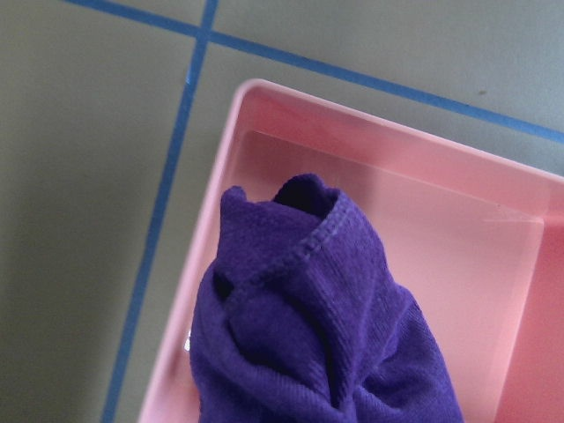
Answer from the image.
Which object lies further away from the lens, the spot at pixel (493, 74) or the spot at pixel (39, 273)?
spot at pixel (493, 74)
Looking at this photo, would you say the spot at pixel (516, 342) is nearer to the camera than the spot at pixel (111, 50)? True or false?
false
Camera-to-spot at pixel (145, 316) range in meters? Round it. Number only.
0.34
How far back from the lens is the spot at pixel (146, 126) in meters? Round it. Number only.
0.34
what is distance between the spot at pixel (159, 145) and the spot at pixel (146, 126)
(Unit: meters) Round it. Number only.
0.02
